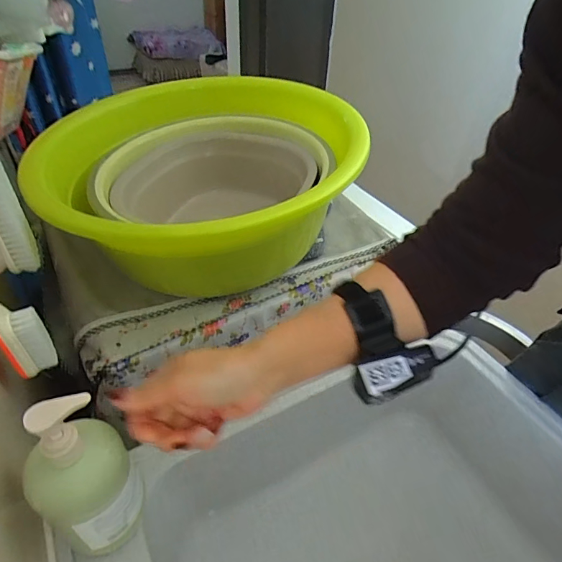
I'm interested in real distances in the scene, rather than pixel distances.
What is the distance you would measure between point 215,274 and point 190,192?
233mm

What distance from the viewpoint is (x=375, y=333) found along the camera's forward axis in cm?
33.5

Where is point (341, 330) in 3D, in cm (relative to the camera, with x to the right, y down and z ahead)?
(5.1, 4.2, 33.8)

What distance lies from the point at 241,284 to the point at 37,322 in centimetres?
23.9

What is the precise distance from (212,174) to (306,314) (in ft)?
1.325

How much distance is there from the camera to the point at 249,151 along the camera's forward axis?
65.1cm

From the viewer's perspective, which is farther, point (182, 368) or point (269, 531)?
point (269, 531)

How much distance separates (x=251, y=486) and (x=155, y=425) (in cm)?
27.9

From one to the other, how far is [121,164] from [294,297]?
314 mm

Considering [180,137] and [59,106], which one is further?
[59,106]

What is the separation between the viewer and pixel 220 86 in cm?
65.9

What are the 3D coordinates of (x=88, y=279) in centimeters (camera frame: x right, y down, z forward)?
(-27.2, -0.3, 56.6)

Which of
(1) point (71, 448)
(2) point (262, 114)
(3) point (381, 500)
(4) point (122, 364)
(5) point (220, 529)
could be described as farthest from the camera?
(2) point (262, 114)

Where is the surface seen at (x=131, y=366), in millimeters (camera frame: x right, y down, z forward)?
(-175, 101, 470)

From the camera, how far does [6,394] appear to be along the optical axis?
40.3cm

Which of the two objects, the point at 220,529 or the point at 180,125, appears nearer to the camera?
the point at 220,529

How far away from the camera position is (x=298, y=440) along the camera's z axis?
594 mm

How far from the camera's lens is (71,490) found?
0.297 meters

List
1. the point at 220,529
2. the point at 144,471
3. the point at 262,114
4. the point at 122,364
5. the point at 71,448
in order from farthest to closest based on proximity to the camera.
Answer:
the point at 262,114
the point at 220,529
the point at 122,364
the point at 144,471
the point at 71,448

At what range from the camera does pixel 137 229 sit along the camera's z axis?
383mm

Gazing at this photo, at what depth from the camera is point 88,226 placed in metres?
0.399

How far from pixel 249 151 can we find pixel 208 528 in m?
0.545

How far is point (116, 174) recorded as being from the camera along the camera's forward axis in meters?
0.584
